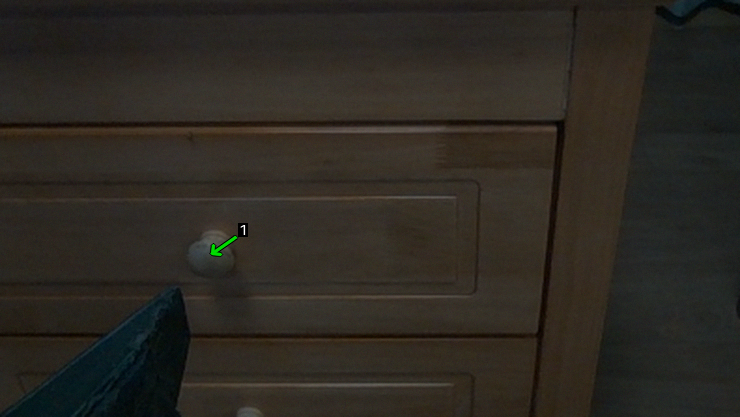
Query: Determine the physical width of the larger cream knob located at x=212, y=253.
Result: 1.0 in
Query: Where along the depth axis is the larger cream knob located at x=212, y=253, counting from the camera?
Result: 15.7 in
